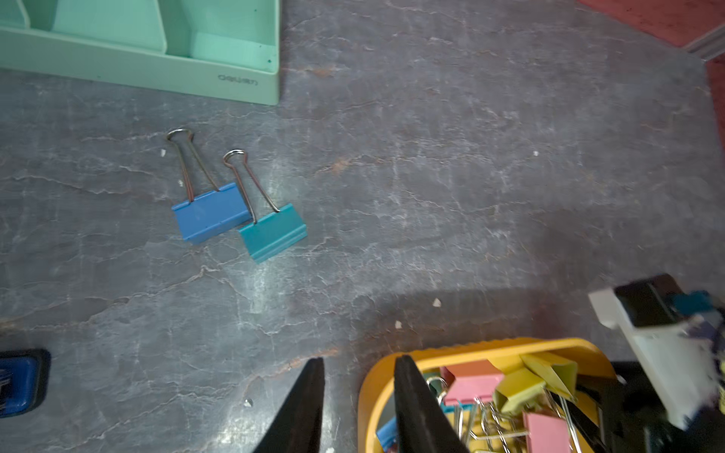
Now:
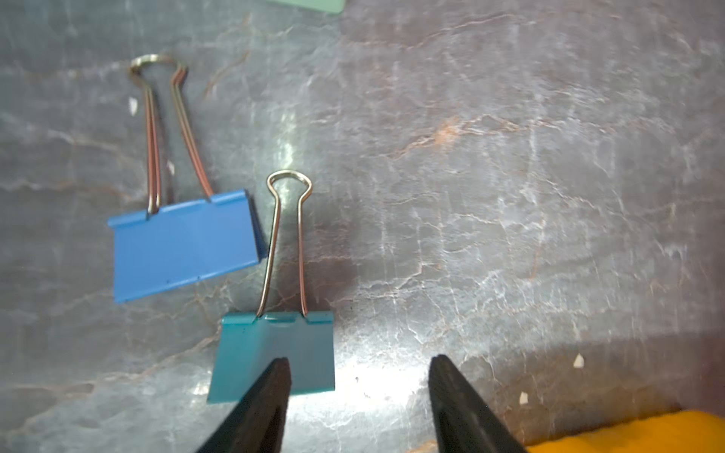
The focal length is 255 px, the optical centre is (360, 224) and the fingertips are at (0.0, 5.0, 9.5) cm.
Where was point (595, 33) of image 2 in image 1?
[431, 109]
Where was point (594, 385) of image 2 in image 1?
[449, 319]
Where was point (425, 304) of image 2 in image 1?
[328, 261]
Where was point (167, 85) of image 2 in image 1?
[186, 142]
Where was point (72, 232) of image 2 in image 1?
[126, 215]
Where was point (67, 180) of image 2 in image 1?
[126, 189]
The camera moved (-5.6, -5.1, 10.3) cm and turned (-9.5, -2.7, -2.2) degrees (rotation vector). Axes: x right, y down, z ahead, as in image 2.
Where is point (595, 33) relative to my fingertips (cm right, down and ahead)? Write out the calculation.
Match in image 1: (431, 109)
Lens distortion: small
Without the rotation = (431, 109) rotated by (9.5, 2.7, 2.2) degrees = (458, 55)
Shift in x = 458 - 595 = -137 px
Pixels from centre = 458 - 360 = 98 px
Depth = (focal length · move right - pixels from centre · move ahead) / shift = (255 · (-5.6) - 98 · 10.3) / (-137) = (-1428 - 1009.4) / (-137) = -2437.4 / (-137) = 17.8 cm
Right of the camera ≈ 16.5 cm
Down from the camera ≈ -12.5 cm
From the fingertips = (right, down, depth) - fingertips = (16.5, -12.5, 17.8) - (0.0, 5.0, 9.5) = (16.5, -17.5, 8.3) cm
Between the fingers? no
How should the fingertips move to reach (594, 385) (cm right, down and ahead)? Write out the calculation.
Match in image 1: (449, 319)
Lens distortion: small
Without the rotation = (449, 319) rotated by (9.5, 2.7, 2.2) degrees = (455, 278)
Shift in x = 455 - 594 = -139 px
Pixels from centre = 455 - 360 = 95 px
Depth = (focal length · move right - pixels from centre · move ahead) / shift = (255 · (-5.6) - 95 · 10.3) / (-139) = (-1428 - 978.5) / (-139) = -2406.5 / (-139) = 17.3 cm
Right of the camera ≈ 16.0 cm
Down from the camera ≈ 10.3 cm
From the fingertips = (right, down, depth) - fingertips = (16.0, 10.3, 17.3) - (0.0, 5.0, 9.5) = (16.0, 5.3, 7.8) cm
Between the fingers? no
